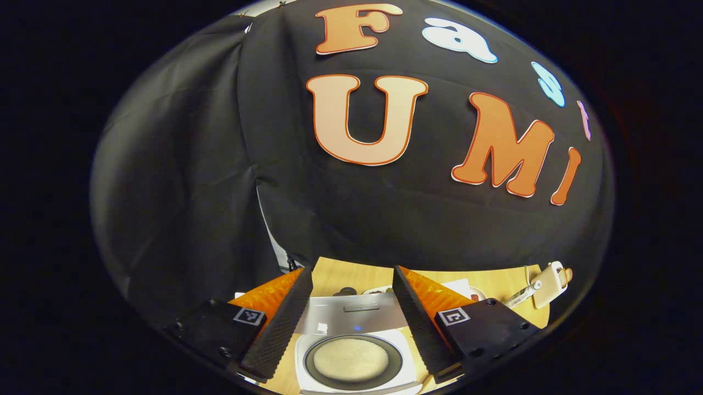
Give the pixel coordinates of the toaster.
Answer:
(549, 277)

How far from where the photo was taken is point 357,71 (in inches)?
13.45

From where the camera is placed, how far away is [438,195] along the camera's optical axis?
0.48 metres

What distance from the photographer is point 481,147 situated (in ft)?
1.16

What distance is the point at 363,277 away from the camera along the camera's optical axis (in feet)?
1.78

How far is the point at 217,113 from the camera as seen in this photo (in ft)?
1.26

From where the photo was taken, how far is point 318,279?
1.751ft

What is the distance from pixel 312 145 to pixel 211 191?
15.26 inches

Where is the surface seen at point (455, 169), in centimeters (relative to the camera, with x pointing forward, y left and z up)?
(41.4, -28.3, 9.2)

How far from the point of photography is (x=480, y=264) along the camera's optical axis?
1.907ft

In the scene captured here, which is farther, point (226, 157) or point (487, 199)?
point (226, 157)

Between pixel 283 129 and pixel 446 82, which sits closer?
pixel 446 82

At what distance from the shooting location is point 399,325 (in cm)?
10.8

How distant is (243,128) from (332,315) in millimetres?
679

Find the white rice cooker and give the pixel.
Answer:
(404, 356)

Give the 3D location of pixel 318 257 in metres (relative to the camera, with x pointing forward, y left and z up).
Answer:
(0.888, 0.178, -0.355)

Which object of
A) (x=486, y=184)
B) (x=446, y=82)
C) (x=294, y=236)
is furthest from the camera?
(x=294, y=236)

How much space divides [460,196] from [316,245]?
68.1cm

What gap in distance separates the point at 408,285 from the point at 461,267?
2.440 feet
